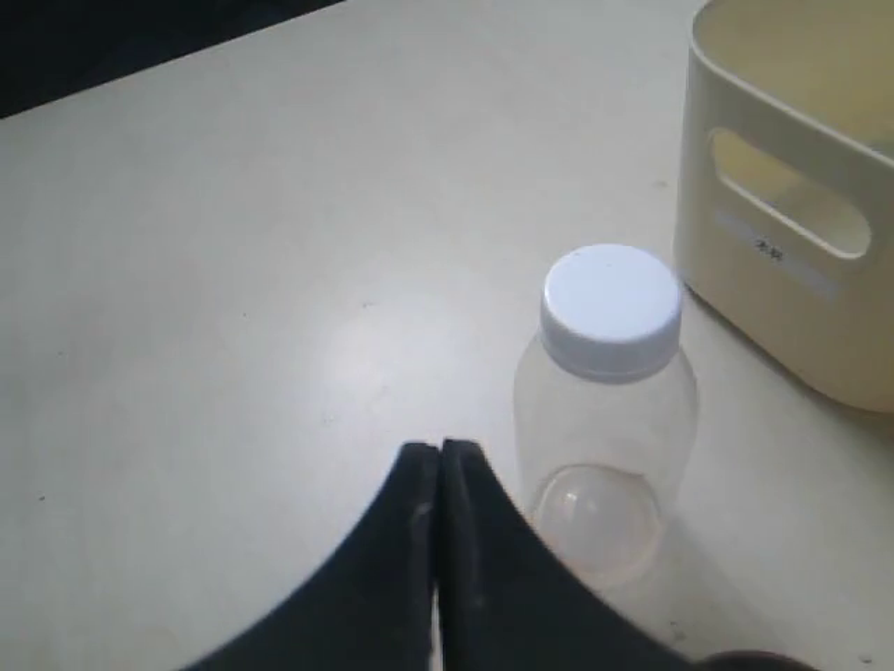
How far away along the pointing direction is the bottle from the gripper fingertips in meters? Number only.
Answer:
0.076
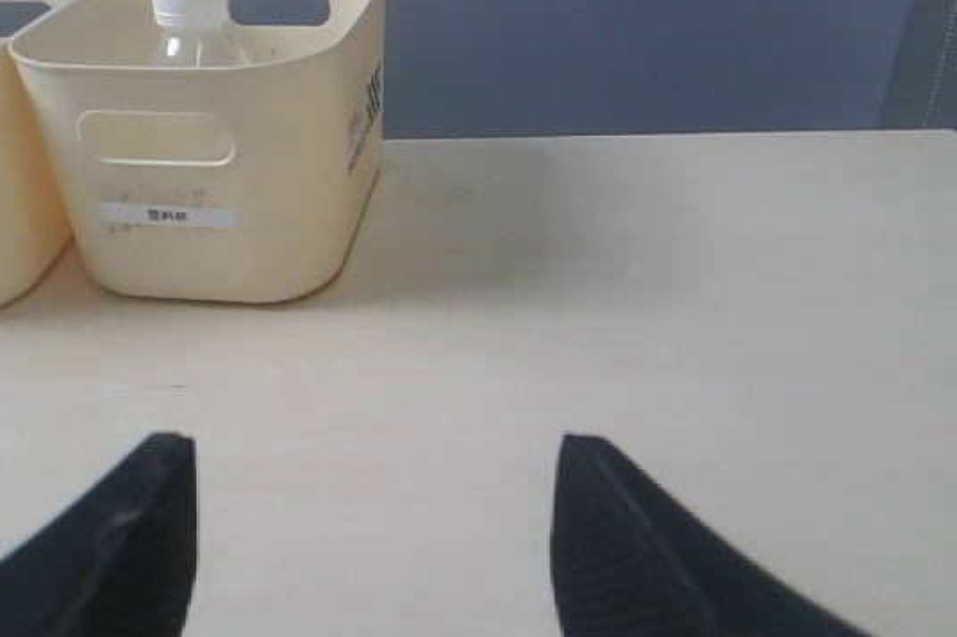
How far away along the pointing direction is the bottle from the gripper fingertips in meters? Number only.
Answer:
0.393
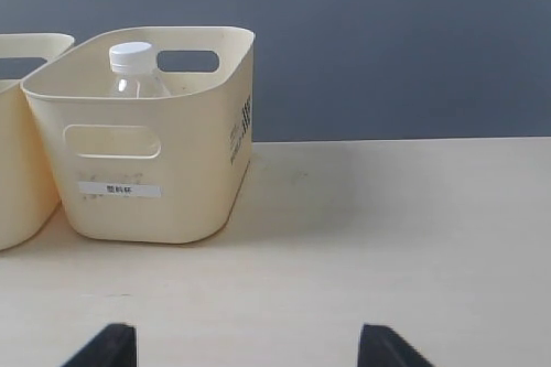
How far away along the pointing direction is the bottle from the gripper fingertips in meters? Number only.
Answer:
0.392
